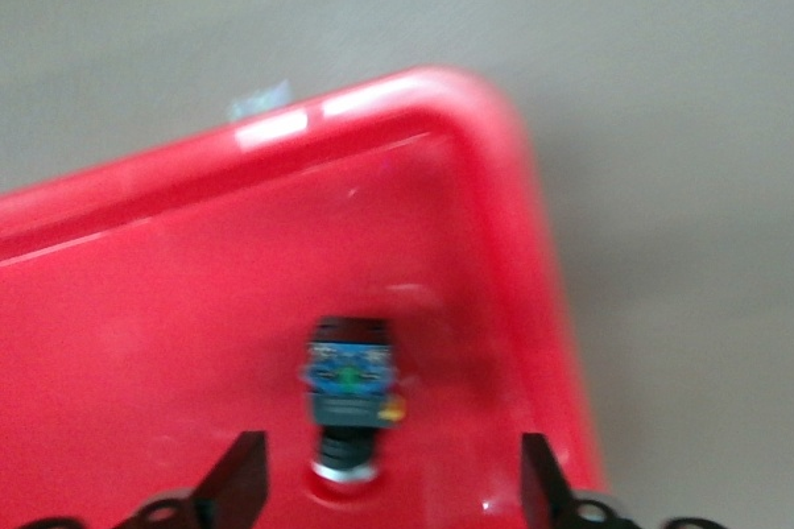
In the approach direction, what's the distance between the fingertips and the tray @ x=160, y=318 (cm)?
7.0 cm ahead.
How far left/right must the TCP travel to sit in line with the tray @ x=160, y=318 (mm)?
It's 111 mm left.
